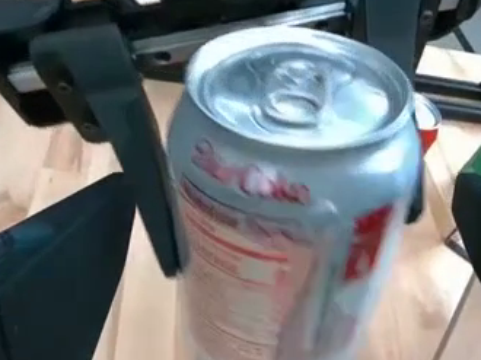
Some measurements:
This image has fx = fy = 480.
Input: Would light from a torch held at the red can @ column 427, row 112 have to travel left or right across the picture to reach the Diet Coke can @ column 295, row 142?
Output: left
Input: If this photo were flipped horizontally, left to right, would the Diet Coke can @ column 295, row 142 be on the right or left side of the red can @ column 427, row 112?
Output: right
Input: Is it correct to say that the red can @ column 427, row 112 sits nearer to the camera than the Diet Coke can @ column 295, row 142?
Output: no
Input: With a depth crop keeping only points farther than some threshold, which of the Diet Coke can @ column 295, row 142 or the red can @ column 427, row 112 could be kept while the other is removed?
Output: the red can
